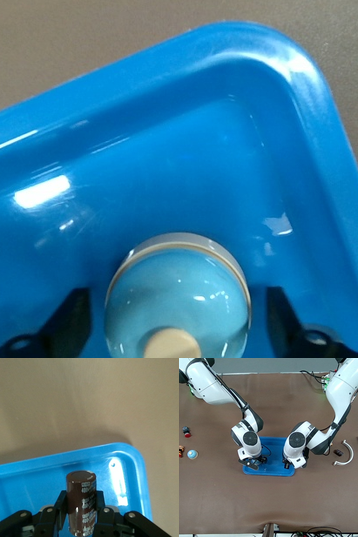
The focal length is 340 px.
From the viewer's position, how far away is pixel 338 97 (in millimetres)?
144

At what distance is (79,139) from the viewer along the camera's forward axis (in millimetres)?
135

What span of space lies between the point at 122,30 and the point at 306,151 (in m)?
0.09

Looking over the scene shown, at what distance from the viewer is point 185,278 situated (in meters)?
0.13

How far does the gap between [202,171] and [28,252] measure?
89 millimetres

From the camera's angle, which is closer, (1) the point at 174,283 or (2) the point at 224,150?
(1) the point at 174,283

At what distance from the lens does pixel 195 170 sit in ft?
0.49

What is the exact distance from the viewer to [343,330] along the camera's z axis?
152 millimetres

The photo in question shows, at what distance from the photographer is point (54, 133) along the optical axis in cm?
12.2

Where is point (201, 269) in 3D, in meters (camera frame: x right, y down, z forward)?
(0.009, 0.035, 0.129)

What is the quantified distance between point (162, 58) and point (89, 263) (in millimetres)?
98

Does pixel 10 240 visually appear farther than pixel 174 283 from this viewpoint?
Yes

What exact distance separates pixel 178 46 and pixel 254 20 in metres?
0.05

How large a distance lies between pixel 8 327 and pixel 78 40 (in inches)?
5.41

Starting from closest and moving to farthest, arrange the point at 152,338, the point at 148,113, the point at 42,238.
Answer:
the point at 152,338
the point at 148,113
the point at 42,238

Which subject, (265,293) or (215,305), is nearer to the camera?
(215,305)

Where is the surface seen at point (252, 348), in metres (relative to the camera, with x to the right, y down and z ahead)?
(0.035, 0.081, 0.159)

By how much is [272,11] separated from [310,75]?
47 mm

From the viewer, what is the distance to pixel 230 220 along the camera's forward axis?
15.2 cm

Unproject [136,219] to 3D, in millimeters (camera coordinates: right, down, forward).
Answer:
(-19, 19, 155)

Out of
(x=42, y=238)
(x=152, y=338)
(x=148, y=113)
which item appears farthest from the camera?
(x=42, y=238)

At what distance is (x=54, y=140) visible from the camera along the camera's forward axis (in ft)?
0.42

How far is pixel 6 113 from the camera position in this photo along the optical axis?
11.9 cm
